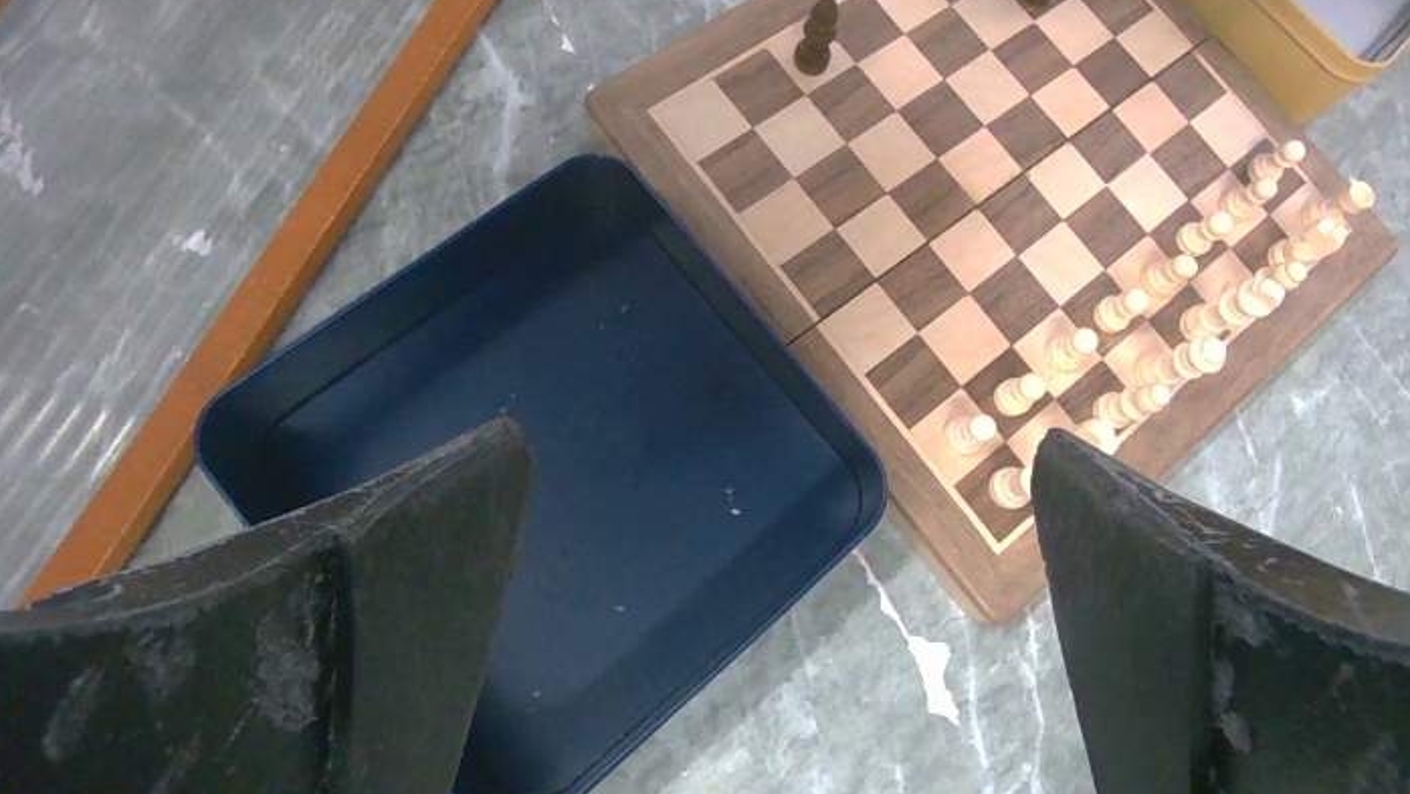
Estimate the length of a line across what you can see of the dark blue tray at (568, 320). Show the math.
Actual span ≈ 19.7 cm
Opposite edges: (396, 275), (705, 679)
Apparent span = √((705 − 396)² + (679 − 275)²) = 509 px
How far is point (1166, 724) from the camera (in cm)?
9.3
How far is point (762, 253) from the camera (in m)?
0.38
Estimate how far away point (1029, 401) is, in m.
0.37
